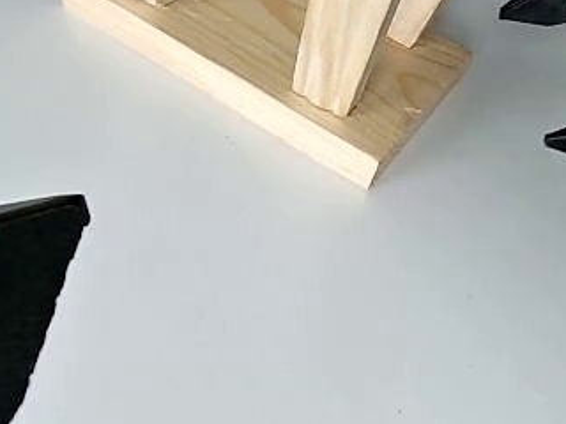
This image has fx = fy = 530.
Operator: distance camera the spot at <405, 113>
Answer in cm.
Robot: 30.5 cm.
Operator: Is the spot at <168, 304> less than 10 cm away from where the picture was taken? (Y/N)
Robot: N.
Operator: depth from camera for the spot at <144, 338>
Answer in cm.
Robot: 23.8 cm.
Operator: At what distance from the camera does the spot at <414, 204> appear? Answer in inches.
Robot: 11.6 in.
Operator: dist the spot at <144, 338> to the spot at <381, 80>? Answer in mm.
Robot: 196 mm.
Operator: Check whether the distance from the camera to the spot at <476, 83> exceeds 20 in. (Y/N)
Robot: N.
